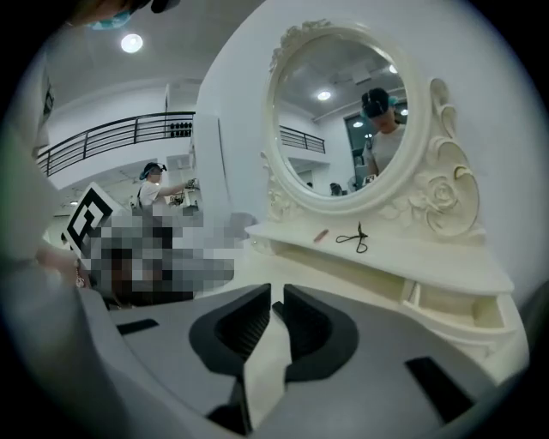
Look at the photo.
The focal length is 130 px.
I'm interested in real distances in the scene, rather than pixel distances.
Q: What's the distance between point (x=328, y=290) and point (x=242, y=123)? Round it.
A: Around 98 centimeters.
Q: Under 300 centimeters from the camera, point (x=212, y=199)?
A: yes
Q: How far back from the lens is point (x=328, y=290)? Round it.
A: Roughly 25 centimeters.
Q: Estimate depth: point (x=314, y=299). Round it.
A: Approximately 8 centimeters.
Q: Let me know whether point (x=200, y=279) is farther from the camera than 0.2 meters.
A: no
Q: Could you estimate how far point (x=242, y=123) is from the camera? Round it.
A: About 72 centimeters from the camera.
